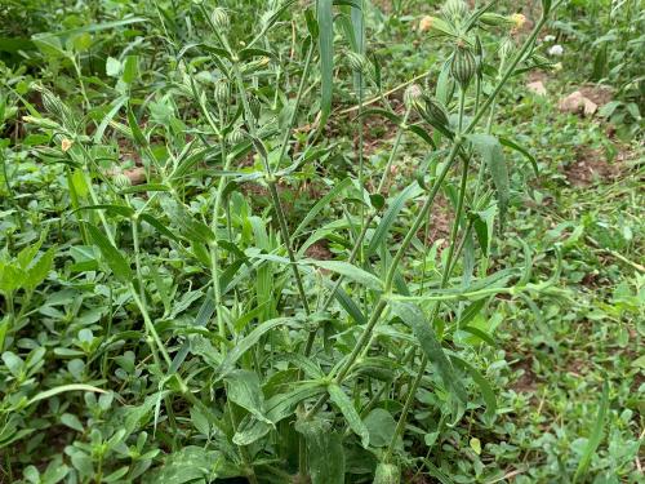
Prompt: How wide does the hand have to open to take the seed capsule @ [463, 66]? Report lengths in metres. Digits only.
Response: 0.014

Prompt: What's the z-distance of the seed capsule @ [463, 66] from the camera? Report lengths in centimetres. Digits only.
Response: 60.7

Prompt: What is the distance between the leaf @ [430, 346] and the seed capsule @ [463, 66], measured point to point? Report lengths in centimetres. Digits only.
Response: 15.6

